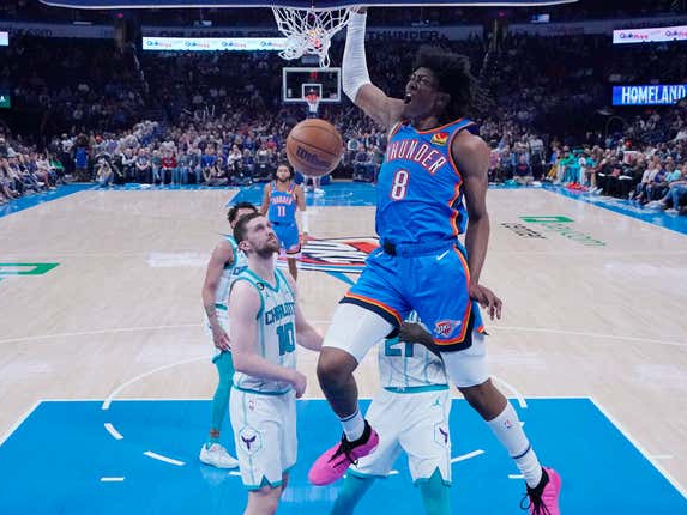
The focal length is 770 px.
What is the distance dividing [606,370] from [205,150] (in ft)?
64.4

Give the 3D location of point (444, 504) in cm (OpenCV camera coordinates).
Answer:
(39, 96, 301)

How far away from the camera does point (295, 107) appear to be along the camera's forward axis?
30.5 metres

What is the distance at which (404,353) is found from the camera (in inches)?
125

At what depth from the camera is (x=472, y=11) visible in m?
34.0

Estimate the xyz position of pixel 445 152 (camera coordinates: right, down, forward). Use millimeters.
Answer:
(439, -451, 3319)

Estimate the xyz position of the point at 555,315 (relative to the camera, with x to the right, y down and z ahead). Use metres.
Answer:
(2.14, 0.59, 7.76)

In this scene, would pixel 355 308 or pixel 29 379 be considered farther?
pixel 29 379

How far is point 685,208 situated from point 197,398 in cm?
1330

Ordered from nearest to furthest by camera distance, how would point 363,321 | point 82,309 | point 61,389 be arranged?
point 363,321
point 61,389
point 82,309

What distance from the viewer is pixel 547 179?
24953mm

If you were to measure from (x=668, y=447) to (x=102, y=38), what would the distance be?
32456 millimetres

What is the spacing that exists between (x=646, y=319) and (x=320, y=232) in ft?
21.3

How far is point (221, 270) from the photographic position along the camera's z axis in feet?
14.4

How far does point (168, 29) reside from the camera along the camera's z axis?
109ft

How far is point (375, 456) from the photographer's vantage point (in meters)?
3.20

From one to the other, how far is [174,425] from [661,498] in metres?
2.86

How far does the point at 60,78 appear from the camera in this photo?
103 ft

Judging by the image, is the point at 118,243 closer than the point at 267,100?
Yes

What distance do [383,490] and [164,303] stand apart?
15.6 ft

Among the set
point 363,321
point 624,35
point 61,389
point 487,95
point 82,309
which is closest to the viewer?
point 363,321

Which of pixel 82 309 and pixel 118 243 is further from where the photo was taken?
pixel 118 243

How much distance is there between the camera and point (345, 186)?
23.0 metres
